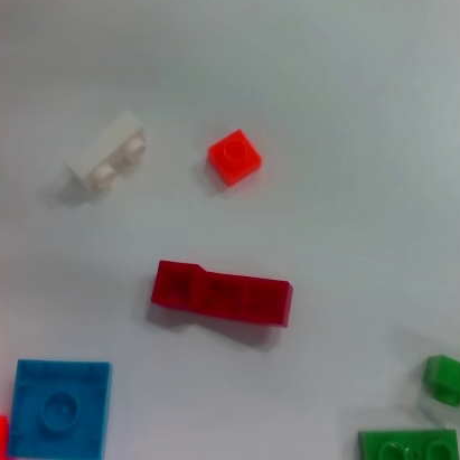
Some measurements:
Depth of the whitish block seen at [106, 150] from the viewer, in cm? around 26 centimeters
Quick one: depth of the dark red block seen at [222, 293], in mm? around 246 millimeters
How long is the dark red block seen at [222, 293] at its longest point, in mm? around 49 millimeters
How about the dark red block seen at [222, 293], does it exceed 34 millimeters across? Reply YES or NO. NO
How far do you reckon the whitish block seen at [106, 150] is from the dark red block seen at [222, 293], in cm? around 7 centimeters
